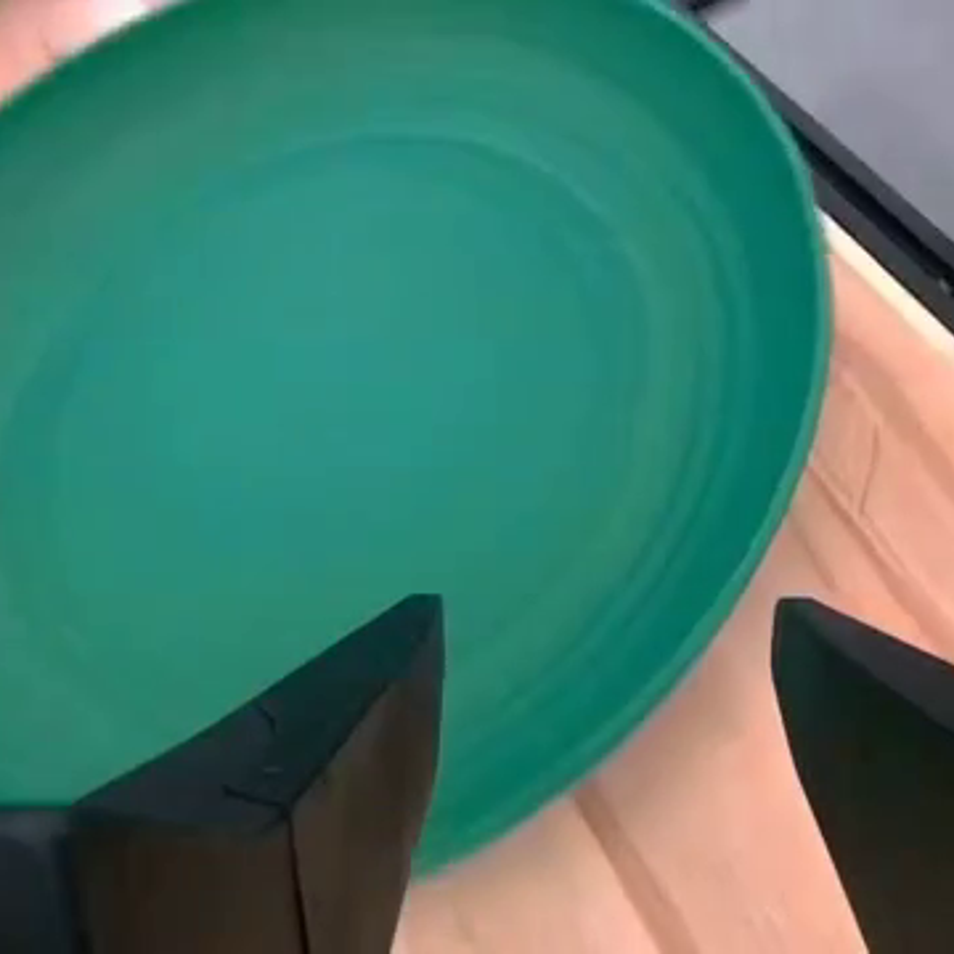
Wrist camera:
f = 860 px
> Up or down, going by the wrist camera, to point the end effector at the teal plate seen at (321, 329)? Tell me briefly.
Up in the wrist-cam view.
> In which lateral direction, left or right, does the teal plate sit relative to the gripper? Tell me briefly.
Should be left.
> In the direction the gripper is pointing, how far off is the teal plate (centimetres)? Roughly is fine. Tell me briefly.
14 centimeters forward.
